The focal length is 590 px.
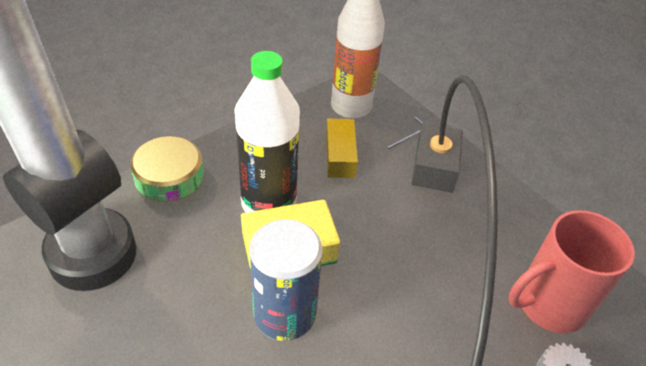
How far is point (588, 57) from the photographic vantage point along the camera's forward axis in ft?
7.970

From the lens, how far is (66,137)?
1.686ft

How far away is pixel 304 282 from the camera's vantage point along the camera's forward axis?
0.527m

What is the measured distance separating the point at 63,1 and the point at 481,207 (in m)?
2.318

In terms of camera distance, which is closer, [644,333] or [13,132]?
[13,132]

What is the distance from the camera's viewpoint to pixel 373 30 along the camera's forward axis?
73.8 cm

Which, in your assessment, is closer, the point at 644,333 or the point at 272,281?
the point at 272,281

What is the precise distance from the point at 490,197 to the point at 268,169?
0.961ft

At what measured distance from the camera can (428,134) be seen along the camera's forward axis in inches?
29.99

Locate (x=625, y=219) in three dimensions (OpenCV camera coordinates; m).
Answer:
(0.946, 0.115, 1.844)

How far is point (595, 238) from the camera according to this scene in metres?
0.612

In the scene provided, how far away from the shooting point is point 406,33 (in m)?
2.470

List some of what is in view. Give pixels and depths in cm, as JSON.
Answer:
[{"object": "block", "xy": [341, 148], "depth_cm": 75.3}, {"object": "mug", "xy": [568, 282], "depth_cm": 56.8}, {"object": "can", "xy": [285, 278], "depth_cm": 51.3}]

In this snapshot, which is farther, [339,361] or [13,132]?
[339,361]

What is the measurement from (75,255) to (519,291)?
45.1cm

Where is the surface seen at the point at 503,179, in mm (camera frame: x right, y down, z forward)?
(237, -4, 774)

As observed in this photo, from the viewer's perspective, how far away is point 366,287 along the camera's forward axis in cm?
65.1

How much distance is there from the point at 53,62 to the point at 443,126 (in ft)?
6.337
